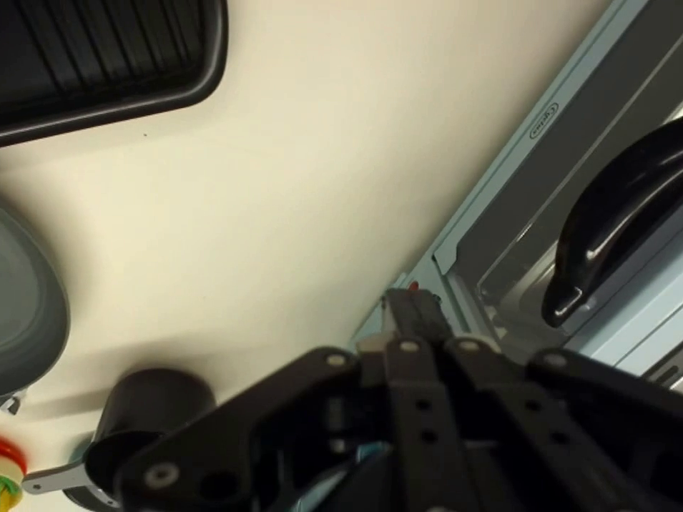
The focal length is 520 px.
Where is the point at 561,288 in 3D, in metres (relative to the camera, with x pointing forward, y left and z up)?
(0.262, -0.106, -0.016)

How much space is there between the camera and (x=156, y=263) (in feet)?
1.457

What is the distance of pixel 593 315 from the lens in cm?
26.3

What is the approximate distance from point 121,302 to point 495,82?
14.21 inches

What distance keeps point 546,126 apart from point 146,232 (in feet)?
1.027

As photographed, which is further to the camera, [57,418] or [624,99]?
[57,418]

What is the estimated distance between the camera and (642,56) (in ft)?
1.057

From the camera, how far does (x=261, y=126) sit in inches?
15.19

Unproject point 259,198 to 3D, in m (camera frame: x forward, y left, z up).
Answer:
(0.419, 0.066, 0.046)

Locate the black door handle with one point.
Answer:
(643, 185)

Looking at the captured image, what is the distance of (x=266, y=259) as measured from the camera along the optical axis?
1.487 feet

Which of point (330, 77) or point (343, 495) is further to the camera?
point (330, 77)

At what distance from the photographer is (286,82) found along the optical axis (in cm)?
37.0

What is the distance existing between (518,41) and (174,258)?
31.4 centimetres

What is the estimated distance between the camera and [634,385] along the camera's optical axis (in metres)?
0.115

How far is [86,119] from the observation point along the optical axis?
34.2cm

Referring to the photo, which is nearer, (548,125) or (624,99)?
(624,99)

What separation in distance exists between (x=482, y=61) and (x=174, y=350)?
370 millimetres
